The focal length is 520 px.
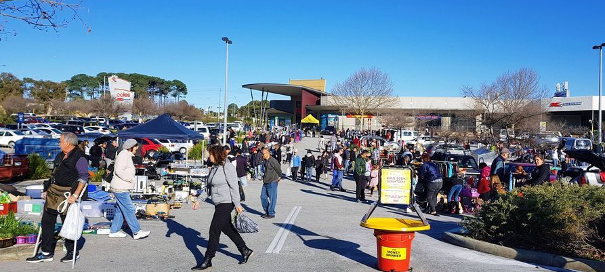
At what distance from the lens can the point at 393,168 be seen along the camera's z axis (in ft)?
35.9

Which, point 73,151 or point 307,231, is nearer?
point 73,151

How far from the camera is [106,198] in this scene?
12246 mm

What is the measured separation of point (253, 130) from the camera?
5873 cm

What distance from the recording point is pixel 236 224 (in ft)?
24.6

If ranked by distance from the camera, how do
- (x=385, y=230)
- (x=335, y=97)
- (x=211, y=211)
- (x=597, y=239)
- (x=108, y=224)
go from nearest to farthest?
1. (x=385, y=230)
2. (x=597, y=239)
3. (x=108, y=224)
4. (x=211, y=211)
5. (x=335, y=97)

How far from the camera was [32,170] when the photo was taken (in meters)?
18.4

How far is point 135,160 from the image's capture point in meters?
18.2

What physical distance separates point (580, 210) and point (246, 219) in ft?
18.3

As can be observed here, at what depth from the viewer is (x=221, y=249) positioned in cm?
855

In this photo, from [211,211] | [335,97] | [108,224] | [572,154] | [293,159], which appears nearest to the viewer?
[108,224]

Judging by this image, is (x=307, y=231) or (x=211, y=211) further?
(x=211, y=211)

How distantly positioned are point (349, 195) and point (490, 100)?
2095cm

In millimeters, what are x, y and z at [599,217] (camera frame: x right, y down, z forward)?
(4792, 1313, 8309)

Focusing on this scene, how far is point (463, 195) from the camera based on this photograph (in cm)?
1458

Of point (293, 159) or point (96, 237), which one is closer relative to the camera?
point (96, 237)

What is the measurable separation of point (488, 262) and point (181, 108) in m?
72.7

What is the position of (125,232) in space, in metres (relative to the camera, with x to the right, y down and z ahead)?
(-3.28, 1.80, 9.64)

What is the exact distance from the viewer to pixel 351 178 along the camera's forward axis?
2509 cm

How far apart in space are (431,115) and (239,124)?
2419 cm

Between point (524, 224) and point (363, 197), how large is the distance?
8.10 m

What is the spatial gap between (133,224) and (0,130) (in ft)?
107

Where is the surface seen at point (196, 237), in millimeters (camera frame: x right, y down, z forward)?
(-1972, 1897, 9695)
